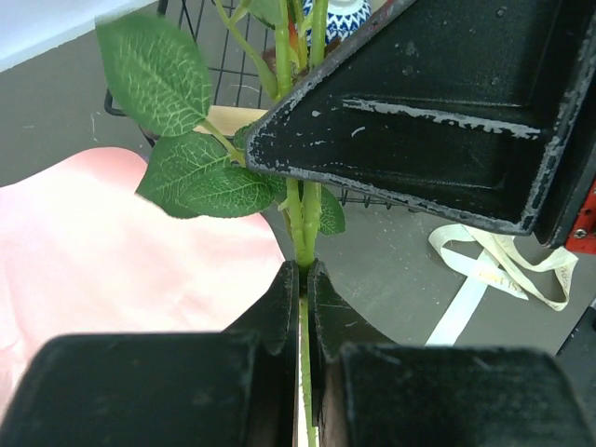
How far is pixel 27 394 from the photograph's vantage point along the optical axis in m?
0.031

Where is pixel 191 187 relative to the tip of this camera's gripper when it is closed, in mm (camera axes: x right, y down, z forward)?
(-39, -32, -25)

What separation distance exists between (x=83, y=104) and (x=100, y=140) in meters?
0.058

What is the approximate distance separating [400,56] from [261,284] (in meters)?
0.335

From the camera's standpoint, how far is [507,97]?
81mm

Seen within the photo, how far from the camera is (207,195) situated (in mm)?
124

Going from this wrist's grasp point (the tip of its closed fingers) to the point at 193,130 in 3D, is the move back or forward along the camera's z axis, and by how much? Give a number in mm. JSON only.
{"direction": "back", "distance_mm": 26}

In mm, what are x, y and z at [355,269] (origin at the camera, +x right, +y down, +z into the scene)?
(60, 52, 416)

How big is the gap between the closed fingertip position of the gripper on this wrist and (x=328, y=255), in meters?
0.271

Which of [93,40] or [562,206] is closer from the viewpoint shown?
[562,206]

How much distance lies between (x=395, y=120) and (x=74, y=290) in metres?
0.391

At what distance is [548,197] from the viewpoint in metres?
0.078

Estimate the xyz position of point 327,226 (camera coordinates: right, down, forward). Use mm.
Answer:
(9, 1, 140)

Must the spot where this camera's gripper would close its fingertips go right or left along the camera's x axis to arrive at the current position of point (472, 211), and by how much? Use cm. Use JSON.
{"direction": "right", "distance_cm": 4.1}

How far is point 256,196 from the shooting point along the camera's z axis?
12.5cm

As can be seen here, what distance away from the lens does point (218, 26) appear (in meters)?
0.507

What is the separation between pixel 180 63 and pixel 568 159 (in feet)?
0.350

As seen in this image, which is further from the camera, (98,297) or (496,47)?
(98,297)

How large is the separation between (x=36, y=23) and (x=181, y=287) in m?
0.401

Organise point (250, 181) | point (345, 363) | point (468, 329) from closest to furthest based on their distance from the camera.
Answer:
point (345, 363) → point (250, 181) → point (468, 329)

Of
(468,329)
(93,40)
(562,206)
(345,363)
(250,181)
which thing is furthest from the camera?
(93,40)

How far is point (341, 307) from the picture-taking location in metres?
0.096

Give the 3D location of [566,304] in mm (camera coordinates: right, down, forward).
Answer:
(317, 96, 432)

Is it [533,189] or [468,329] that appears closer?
[533,189]

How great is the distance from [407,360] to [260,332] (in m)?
0.051

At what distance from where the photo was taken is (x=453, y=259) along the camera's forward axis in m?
0.434

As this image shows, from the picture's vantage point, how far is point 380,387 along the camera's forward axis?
31 millimetres
